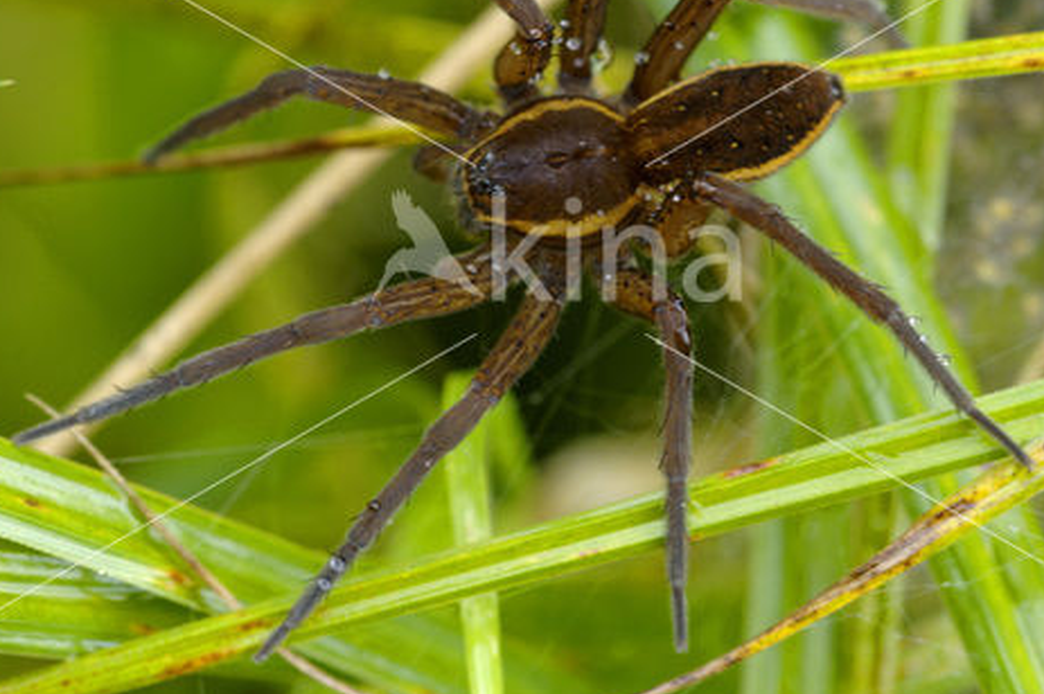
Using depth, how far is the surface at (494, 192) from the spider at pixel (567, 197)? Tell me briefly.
About 0.3 cm.
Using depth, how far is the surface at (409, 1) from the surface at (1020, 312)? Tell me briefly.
About 3.9 cm.
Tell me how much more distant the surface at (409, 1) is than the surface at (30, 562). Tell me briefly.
About 3.4 cm.
